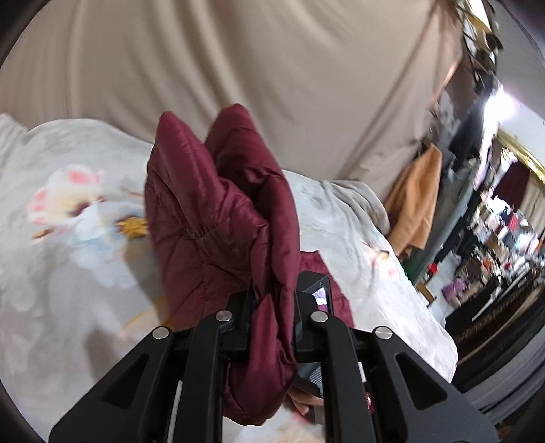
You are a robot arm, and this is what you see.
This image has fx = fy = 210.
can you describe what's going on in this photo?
a dark red garment is bunched up in front of the camera, with black gripper parts at the bottom edge. behind it is a pale floral cover spread out, with a big stretch of beige fabric beyond that. off to the right there are hanging clothes and a cluttered area with a bright light.
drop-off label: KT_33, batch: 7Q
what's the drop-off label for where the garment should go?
the drop-off label is KT_33.
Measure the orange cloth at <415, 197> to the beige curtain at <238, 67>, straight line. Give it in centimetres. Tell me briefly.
Estimated: 84.8 centimeters.
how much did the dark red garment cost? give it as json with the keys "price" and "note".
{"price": null, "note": "can't tell the price from the photo"}
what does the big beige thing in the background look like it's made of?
it looks like it's made of fabric.
